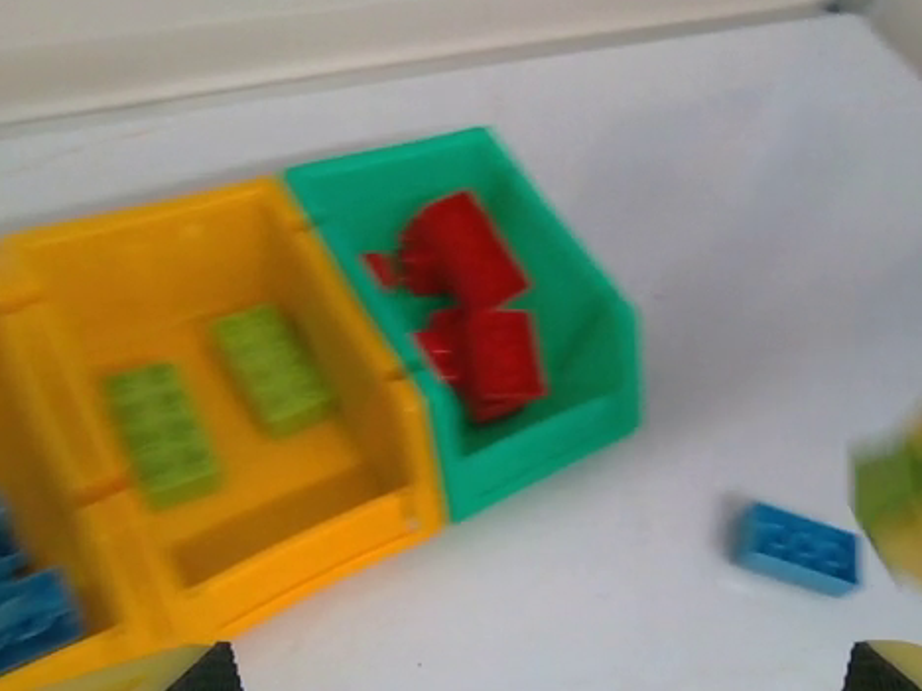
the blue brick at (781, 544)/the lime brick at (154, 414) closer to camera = lime brick
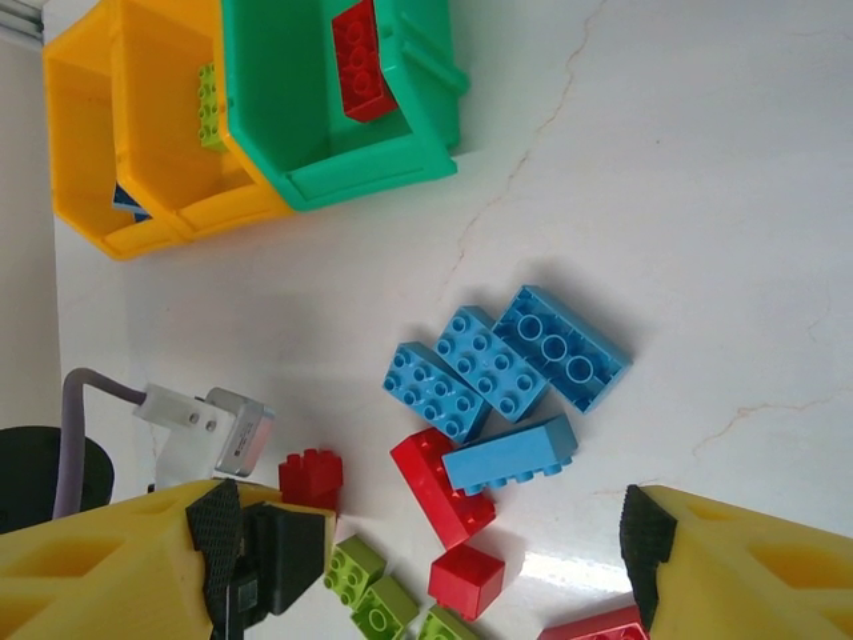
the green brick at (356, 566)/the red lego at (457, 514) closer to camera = red lego
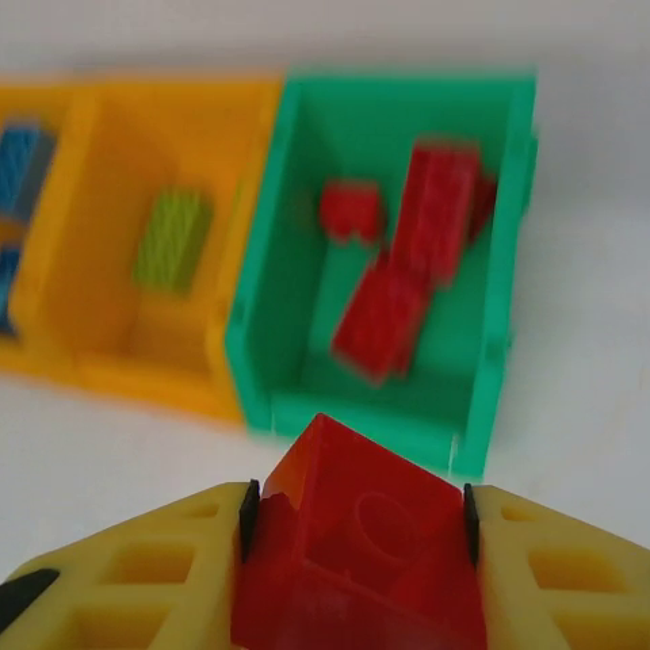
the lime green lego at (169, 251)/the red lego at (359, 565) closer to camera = red lego
